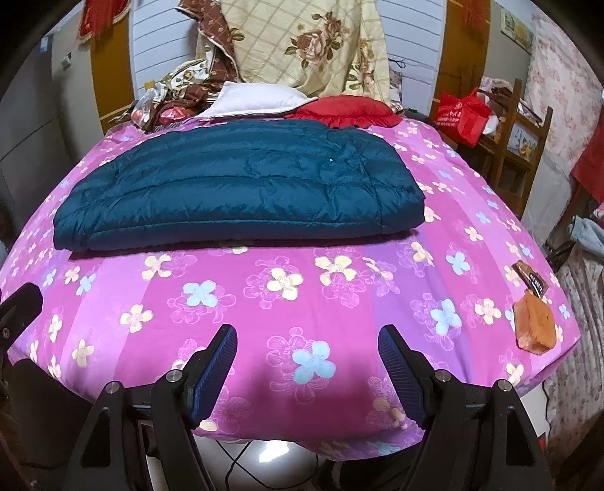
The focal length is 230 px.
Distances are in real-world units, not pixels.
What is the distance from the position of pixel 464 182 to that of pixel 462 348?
0.465m

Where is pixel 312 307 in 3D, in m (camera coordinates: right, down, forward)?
(0.008, 0.038, 0.225)

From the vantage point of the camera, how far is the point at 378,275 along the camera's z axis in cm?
25.4

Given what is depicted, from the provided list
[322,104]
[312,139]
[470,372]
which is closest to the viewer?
[470,372]

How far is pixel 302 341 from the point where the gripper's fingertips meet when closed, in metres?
0.079

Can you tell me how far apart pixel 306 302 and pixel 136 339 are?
0.604 ft

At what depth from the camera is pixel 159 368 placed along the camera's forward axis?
0.171 meters

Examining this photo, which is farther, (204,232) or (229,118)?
(229,118)

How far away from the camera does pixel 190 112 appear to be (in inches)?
30.61

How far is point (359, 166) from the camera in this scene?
0.919 ft

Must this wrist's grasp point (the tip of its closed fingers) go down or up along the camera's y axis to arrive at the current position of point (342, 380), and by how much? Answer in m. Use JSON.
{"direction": "down", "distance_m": 0.058}

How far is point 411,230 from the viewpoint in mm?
310

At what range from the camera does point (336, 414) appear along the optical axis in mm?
159

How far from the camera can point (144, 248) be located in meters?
0.267

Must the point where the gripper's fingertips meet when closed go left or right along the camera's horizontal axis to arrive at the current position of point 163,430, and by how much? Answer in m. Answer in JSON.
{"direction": "left", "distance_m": 0.041}

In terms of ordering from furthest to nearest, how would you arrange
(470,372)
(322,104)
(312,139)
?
(322,104) → (312,139) → (470,372)

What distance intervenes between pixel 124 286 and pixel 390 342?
0.291 meters

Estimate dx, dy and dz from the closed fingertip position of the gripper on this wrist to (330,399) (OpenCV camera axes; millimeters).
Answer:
(20, 70, 39)

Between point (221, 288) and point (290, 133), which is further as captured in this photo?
point (290, 133)

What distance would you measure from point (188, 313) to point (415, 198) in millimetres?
285

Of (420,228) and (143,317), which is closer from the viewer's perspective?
(143,317)

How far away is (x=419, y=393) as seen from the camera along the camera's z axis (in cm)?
6.4

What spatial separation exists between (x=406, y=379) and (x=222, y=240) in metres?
0.261

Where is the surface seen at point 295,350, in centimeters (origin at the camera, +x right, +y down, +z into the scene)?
(-0.8, 7.2, 19.6)

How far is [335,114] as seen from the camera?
60.8cm

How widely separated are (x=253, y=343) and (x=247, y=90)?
3.099 ft

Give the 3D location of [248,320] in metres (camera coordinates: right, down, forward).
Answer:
(-0.052, 0.049, 0.213)
